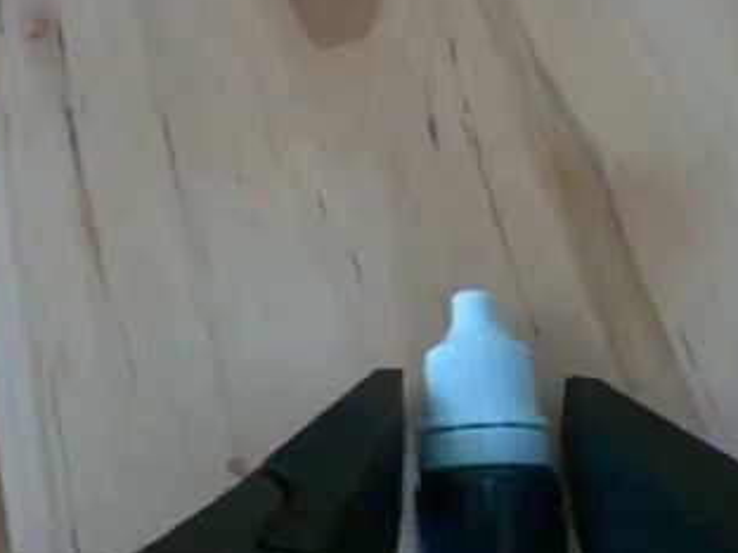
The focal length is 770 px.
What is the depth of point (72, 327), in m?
0.110
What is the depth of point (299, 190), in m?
0.121
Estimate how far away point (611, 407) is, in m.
0.093
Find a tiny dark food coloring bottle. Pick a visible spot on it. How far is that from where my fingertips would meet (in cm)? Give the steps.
Where the fingertips would meet: pixel (497, 415), depth ≈ 11.0 cm
Tiny dark food coloring bottle: pixel (488, 523), depth ≈ 8.8 cm
Forward = object depth - fingertip depth = 8.8 - 11.0 = -2.2 cm
Right of the fingertips ≈ -0.3 cm
Down from the fingertips ≈ 0.9 cm
Total distance = √(forward² + right² + down²) = √((-2.2)² + (-0.3)² + 0.9²) = 2.4 cm
